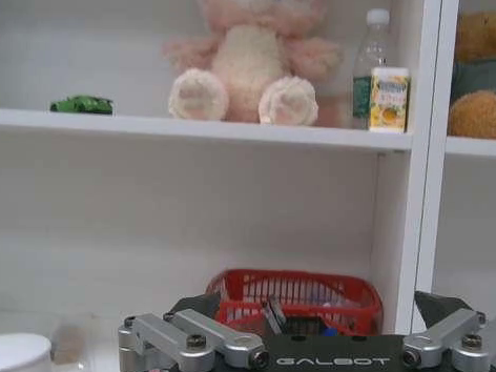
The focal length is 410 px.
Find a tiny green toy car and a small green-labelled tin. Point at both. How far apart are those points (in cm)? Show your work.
Tiny green toy car: at (82, 104), depth ≈ 48.6 cm
Small green-labelled tin: at (390, 100), depth ≈ 49.0 cm
Offset across the image ≈ 36.8 cm
Depth offset = 49.0 − 48.6 = 0.4 cm
Total distance = √(offset across the image² + depth offset²) = √(36.8² + 0.4²) = 36.8 cm
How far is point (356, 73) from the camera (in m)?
0.583
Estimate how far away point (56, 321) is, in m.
0.695
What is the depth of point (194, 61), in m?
0.573
